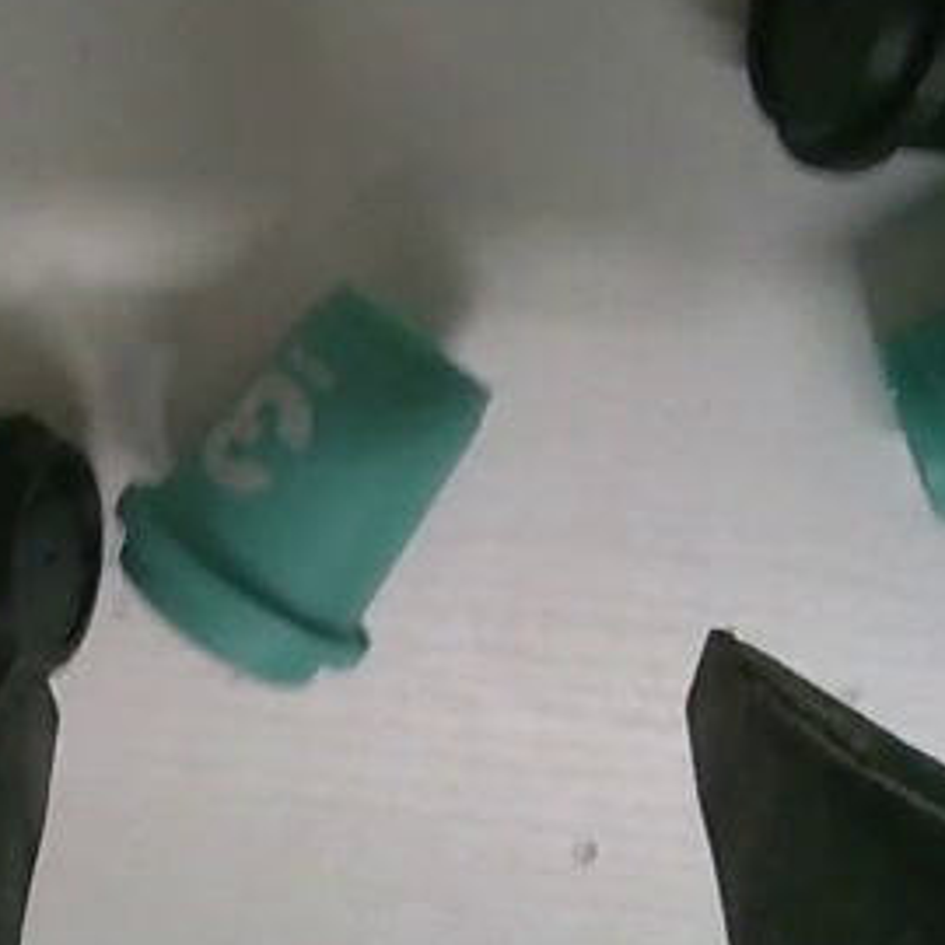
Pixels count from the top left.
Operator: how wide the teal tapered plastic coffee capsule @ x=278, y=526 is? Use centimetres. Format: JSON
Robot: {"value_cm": 2.7}
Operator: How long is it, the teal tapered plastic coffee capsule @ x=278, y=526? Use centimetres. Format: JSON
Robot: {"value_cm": 4.5}
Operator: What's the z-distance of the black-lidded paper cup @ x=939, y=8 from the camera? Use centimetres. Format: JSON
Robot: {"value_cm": 13.2}
